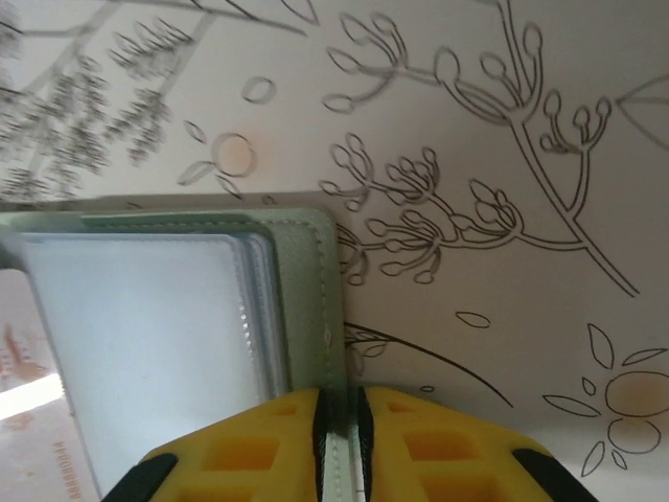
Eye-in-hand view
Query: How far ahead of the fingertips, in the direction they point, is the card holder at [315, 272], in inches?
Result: Counting only the direction the gripper points, the card holder at [315, 272] is ahead of the jaw tips by 0.3 inches.
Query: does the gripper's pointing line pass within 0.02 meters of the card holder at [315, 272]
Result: no
